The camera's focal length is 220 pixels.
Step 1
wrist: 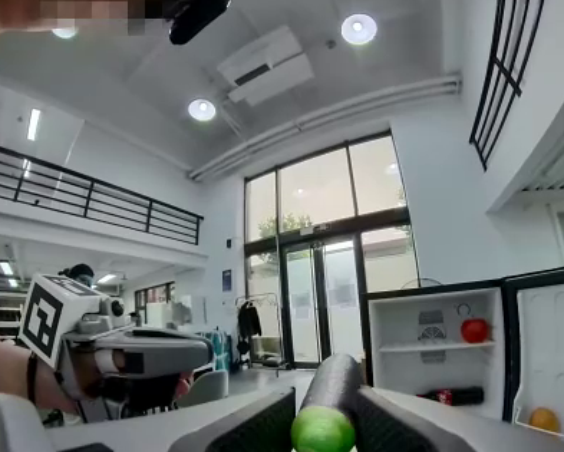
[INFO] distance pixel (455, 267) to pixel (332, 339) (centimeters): 241
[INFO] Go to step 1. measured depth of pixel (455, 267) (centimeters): 243
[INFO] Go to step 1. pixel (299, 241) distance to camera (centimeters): 436
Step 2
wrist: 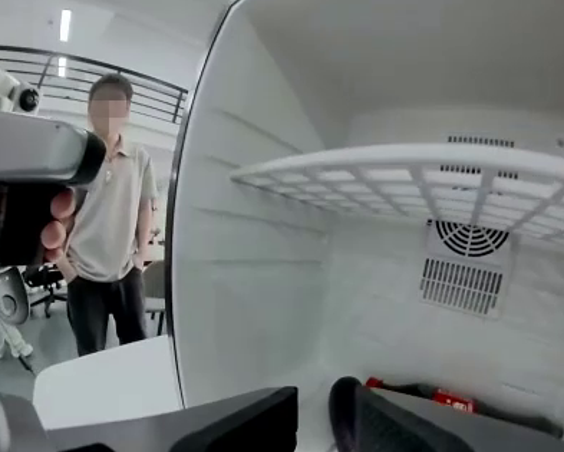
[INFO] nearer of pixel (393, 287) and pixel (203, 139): pixel (203, 139)
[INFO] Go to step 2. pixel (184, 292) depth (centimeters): 17
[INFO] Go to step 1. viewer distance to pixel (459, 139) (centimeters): 293
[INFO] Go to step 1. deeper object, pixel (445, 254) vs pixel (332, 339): pixel (332, 339)
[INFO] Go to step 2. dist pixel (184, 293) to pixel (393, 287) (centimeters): 23
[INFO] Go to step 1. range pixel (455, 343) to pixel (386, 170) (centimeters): 390
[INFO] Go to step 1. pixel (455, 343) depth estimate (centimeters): 44
